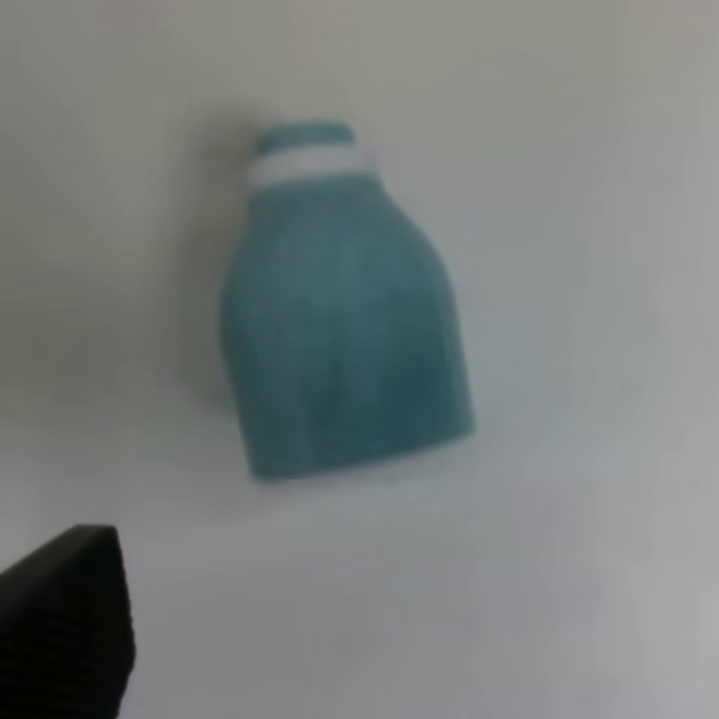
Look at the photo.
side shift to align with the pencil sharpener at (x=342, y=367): 0.036 meters left
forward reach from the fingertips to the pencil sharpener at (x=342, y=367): 0.097 meters
